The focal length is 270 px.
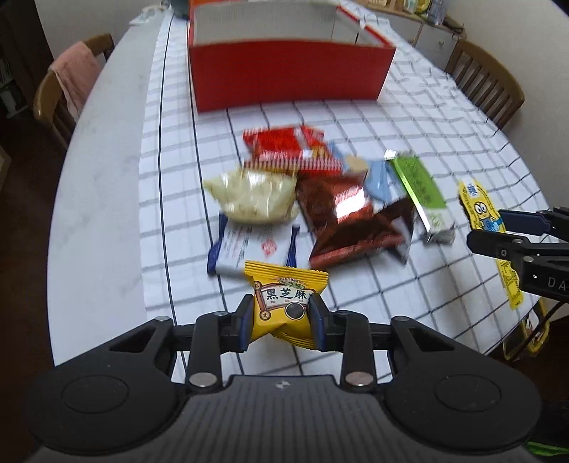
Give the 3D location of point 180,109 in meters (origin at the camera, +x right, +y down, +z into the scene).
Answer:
(-0.142, -0.178, 0.325)

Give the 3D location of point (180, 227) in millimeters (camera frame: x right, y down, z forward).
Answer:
(-99, -9, 248)

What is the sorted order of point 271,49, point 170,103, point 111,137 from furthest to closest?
point 170,103, point 111,137, point 271,49

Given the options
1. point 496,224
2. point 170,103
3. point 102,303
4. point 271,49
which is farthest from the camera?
point 170,103

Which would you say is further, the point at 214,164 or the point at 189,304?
the point at 214,164

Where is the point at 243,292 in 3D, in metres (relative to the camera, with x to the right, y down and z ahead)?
(-0.033, 0.048, 0.225)

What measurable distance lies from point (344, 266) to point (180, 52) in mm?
496

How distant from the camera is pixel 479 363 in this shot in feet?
0.179

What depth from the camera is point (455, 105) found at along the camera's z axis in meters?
0.405

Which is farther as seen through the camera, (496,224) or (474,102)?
(474,102)

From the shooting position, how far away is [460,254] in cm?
25.9

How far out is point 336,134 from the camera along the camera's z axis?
322 mm

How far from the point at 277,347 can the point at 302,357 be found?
0.073 feet

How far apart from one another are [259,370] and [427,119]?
0.437m

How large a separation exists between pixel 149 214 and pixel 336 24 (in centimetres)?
47.7

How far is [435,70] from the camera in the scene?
1.478 ft

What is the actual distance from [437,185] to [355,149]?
0.390ft

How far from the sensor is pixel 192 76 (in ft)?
0.869

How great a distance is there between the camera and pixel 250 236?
23.2cm

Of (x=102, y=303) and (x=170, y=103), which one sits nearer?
(x=102, y=303)

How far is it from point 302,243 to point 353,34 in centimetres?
38.2

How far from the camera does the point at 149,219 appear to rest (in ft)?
0.819

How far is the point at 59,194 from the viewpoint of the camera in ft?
0.838
